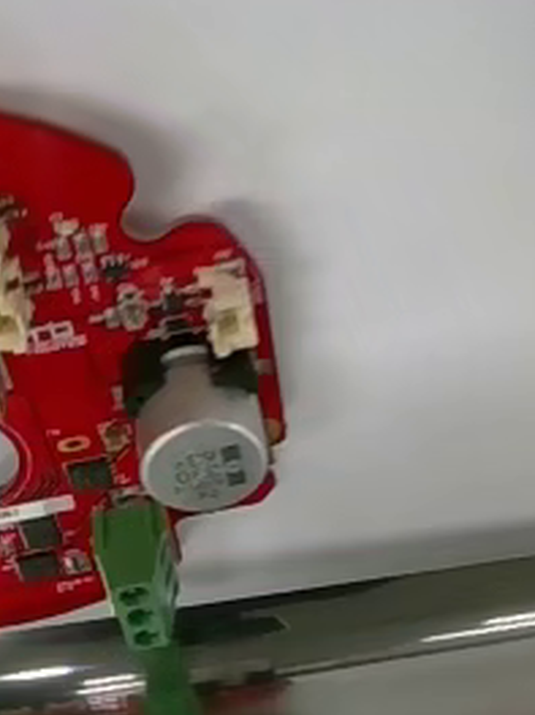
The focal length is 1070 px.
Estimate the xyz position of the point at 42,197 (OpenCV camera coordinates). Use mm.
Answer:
(-25, -18, 119)

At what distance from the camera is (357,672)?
17.0 centimetres

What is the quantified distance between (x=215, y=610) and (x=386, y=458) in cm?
3.8

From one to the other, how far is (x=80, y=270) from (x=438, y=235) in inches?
1.92

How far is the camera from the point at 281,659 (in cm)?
17.1

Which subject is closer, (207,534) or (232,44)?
(232,44)

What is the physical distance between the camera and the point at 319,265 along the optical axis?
0.471ft

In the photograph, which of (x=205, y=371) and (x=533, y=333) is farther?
(x=533, y=333)

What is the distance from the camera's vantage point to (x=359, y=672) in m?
0.170

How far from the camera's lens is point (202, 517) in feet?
0.538

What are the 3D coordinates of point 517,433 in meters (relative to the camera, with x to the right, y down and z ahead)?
(0.038, 0.012, 0.163)

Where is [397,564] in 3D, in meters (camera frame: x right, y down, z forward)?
(0.021, 0.033, 0.174)

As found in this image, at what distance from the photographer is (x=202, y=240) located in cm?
12.7

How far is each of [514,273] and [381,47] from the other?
0.038 meters

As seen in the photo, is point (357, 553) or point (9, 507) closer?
point (9, 507)

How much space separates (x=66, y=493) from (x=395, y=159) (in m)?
0.065

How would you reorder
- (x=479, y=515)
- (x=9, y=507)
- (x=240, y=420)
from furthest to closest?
(x=479, y=515)
(x=9, y=507)
(x=240, y=420)

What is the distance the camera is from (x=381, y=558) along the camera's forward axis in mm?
173

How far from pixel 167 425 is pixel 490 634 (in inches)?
3.01

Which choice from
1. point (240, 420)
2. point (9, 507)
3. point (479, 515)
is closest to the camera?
point (240, 420)

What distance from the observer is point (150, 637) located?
0.507 ft

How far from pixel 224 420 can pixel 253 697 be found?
63mm

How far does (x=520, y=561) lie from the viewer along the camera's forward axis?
176 mm
